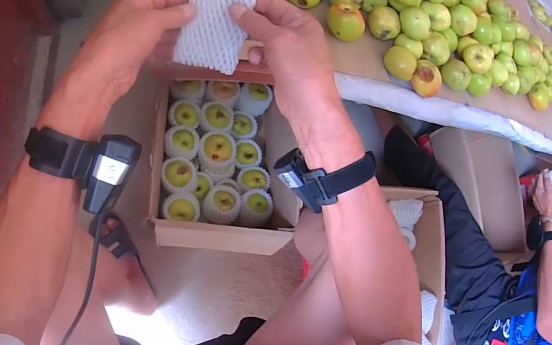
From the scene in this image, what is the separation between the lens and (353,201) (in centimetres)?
30.2

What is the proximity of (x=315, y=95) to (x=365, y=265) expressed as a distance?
15.7 cm

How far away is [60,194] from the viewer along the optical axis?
0.238 metres

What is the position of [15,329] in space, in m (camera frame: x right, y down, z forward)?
(-0.222, 0.133, 0.205)

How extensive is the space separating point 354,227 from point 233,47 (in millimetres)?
209

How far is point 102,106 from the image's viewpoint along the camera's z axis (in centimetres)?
25.5

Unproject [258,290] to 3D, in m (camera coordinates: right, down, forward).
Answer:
(-0.035, 0.286, 0.794)

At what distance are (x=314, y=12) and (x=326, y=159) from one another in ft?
1.137

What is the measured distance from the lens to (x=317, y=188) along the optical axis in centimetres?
31.3

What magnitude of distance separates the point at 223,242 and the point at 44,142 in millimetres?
410

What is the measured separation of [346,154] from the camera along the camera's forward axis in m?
0.295

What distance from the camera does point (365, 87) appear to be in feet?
1.685

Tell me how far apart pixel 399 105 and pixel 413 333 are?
1.184 feet

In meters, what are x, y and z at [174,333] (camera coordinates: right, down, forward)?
(-0.227, 0.378, 0.703)

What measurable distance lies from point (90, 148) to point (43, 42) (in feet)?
2.430

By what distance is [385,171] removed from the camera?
0.936 metres

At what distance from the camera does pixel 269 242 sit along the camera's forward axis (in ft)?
1.978

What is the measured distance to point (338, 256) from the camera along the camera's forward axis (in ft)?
1.059
